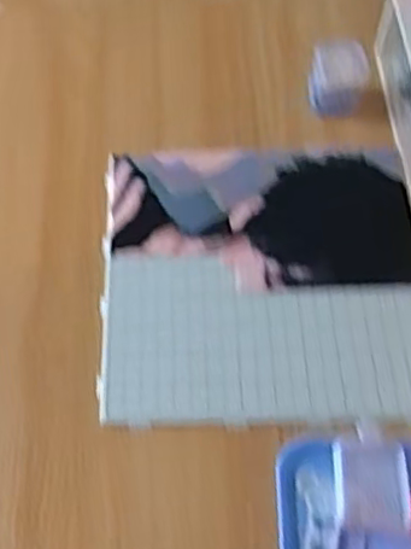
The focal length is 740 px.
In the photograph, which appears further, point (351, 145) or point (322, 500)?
point (351, 145)

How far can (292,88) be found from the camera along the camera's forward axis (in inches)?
31.05

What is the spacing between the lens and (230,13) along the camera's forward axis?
0.80 m

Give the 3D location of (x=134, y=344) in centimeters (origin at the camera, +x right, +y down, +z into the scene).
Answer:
(-6.0, 5.9, 62.6)

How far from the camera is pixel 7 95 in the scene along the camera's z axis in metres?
0.76

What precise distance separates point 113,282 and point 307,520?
25.5cm

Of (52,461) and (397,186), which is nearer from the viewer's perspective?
(52,461)

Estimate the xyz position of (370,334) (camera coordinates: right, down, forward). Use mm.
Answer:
(135, 50, 627)

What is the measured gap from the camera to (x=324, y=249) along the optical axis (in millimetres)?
667

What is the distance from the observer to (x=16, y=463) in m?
0.57

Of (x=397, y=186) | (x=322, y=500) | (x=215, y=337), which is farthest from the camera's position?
(x=397, y=186)

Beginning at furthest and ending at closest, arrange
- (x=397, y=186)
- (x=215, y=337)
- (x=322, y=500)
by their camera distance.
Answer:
(x=397, y=186)
(x=215, y=337)
(x=322, y=500)

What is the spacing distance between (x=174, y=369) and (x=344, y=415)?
0.455ft

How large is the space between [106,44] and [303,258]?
0.32 m

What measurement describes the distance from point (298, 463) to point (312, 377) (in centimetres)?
7.7

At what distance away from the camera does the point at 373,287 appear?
0.65 m

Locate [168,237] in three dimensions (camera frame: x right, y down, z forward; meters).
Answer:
(-0.034, -0.034, 0.673)

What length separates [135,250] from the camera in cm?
66.9

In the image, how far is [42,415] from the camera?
604mm

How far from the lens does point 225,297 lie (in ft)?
2.12

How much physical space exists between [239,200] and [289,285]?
0.322 feet

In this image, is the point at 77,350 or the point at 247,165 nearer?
the point at 77,350

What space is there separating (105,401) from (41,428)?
0.06 meters
